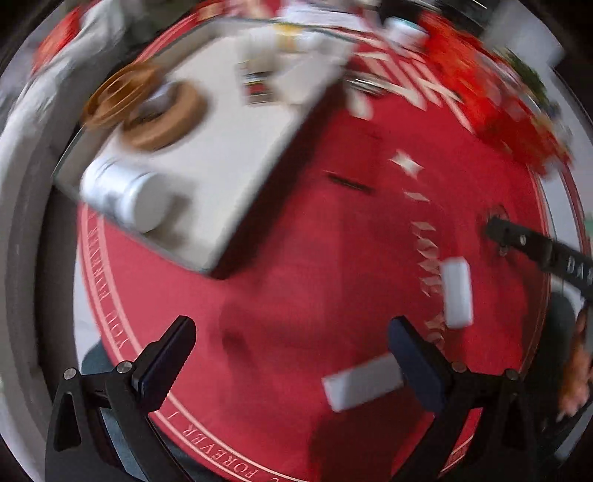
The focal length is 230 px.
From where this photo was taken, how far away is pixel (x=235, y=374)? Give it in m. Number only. 0.137
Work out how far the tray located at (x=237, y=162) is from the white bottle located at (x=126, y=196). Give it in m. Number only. 0.085
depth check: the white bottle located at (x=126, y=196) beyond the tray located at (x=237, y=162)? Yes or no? no
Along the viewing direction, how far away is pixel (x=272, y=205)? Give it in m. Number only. 0.161
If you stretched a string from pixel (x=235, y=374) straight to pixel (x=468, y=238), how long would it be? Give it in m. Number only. 0.227
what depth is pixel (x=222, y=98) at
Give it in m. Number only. 0.169
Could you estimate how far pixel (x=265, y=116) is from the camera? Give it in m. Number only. 0.167
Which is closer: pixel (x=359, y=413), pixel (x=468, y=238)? pixel (x=359, y=413)
